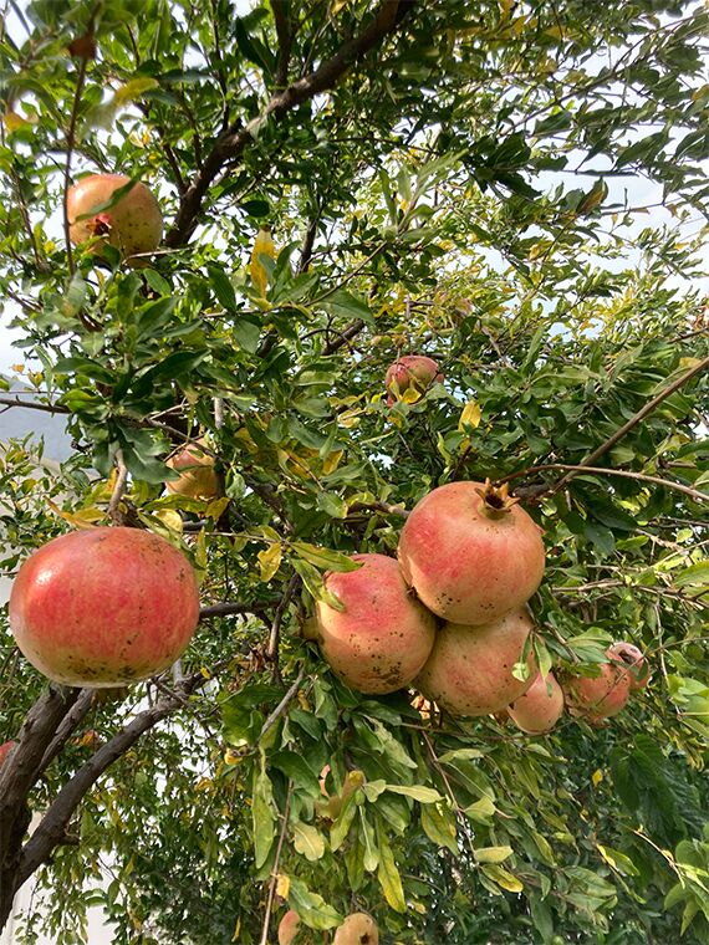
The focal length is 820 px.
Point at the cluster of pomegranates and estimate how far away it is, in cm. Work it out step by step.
Location: (460, 617)
Endpoints: (331, 572), (627, 694)
Size in the image = sqrt((627 - 331)^2 + (694 - 572)^2) = 320 px
Physical size: about 22.2 cm
Depth = focal length * physical size / size in the image = 820 * 22.2 / 320 = 56.9 cm
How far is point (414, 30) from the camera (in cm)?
68.2
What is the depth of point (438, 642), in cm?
60.3
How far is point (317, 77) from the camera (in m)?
0.671
